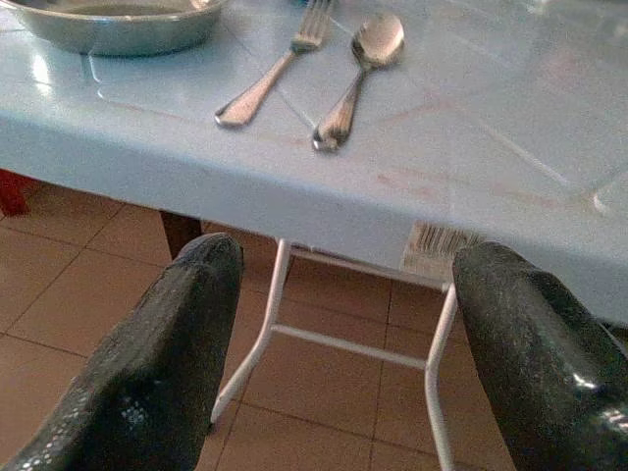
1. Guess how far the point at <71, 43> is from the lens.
The point at <71, 43> is at a depth of 0.253m.
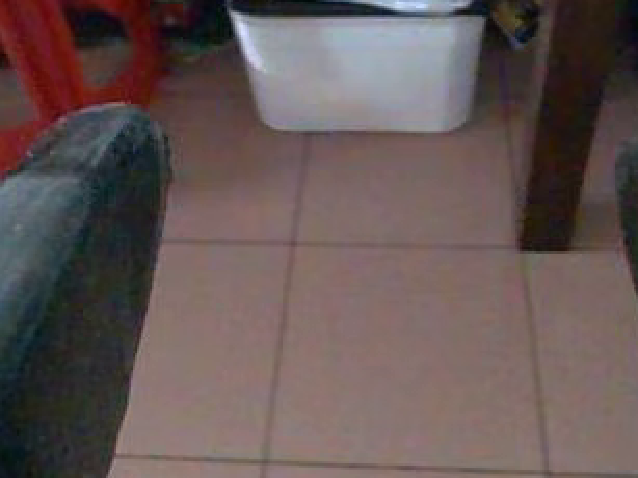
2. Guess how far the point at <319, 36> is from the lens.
The point at <319, 36> is at a depth of 0.988m.
